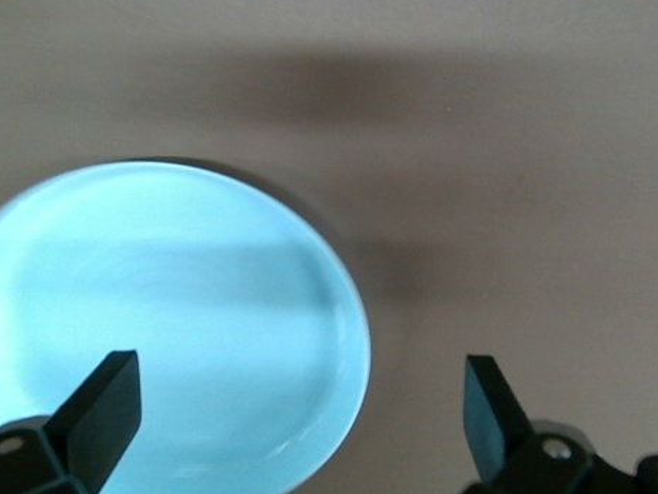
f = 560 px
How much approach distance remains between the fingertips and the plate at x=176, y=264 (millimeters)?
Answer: About 89 mm.
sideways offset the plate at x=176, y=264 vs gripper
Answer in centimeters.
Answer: Left 6.4 cm.
